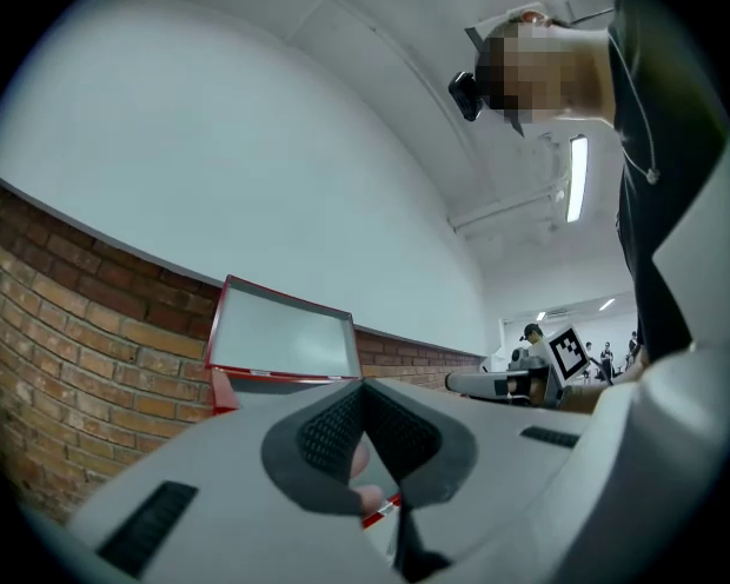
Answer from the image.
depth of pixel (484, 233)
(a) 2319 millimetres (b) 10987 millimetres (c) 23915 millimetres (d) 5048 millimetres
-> a
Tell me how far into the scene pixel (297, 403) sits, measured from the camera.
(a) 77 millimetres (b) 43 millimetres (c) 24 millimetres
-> a
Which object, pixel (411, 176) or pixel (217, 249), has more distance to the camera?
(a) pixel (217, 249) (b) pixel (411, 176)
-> b
